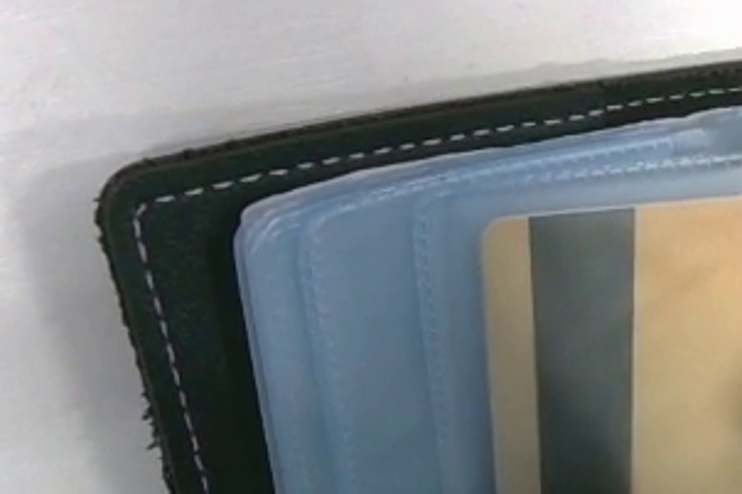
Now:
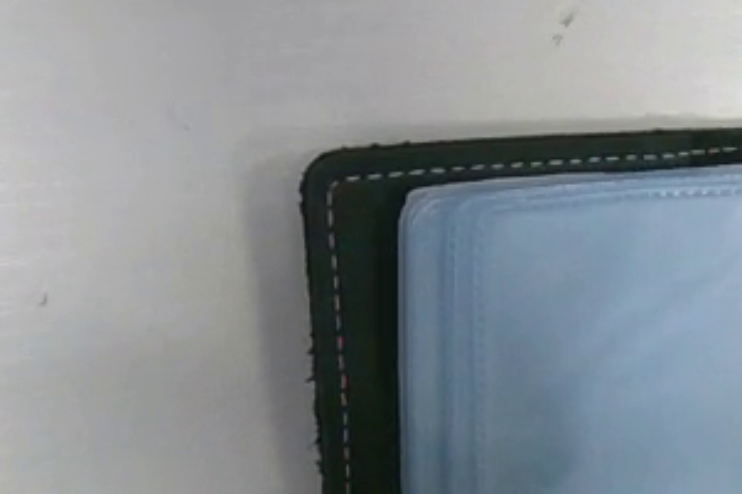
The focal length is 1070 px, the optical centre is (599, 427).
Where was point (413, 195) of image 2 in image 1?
[250, 211]
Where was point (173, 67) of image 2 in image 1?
out of view
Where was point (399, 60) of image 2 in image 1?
[218, 21]
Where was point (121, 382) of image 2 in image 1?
out of view
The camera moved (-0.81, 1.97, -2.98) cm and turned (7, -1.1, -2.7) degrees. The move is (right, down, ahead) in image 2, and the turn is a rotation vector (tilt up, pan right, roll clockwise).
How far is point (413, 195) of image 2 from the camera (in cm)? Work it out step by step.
Match in image 1: (250, 211)
Lens distortion: small
With the camera's turn undone = (250, 211) rotated by (-7, 1.1, 2.7) degrees = (286, 330)
Disparity in y = 330 - 195 = 135 px
Pixels from centre = 330 - 427 = -97 px
Depth = (focal length × move down - pixels from centre × move ahead) / disparity = (1070 × 1.97 - (-97) × (-2.98)) / 135 = (2107.9 - 289.06) / 135 = 1818.84 / 135 = 13.5 cm
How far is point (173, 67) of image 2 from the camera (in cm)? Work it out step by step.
Match in image 1: out of view, so can't triangulate
Depth by eye ≈ 13.2 cm
